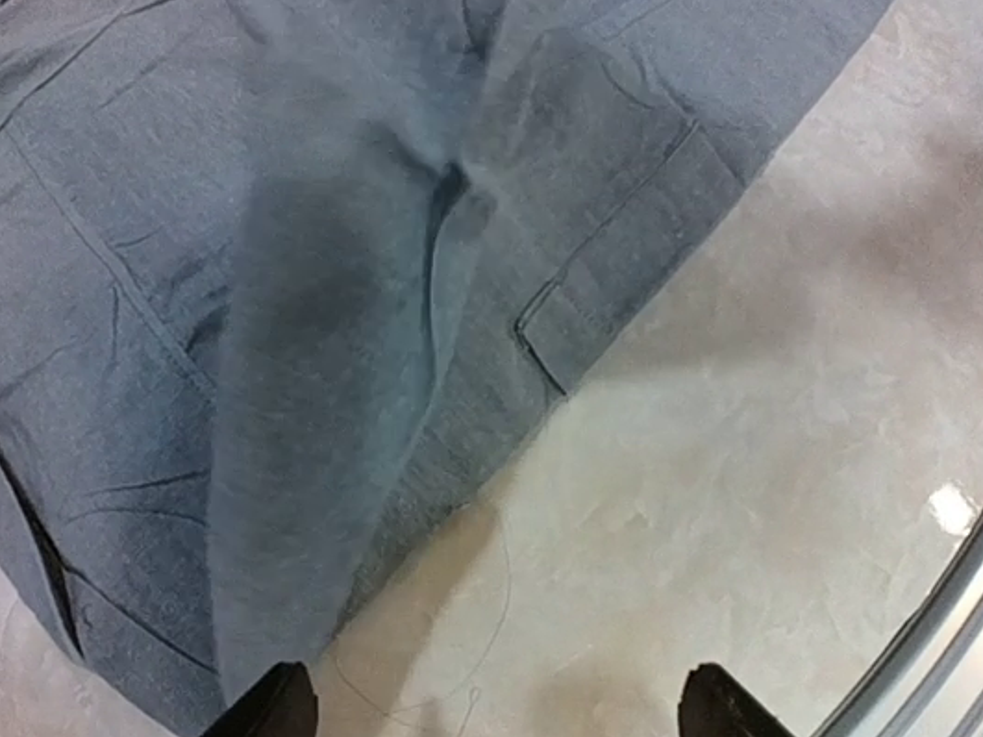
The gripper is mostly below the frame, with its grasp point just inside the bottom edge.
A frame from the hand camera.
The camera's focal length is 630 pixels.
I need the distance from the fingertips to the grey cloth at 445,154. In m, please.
Around 0.194 m.
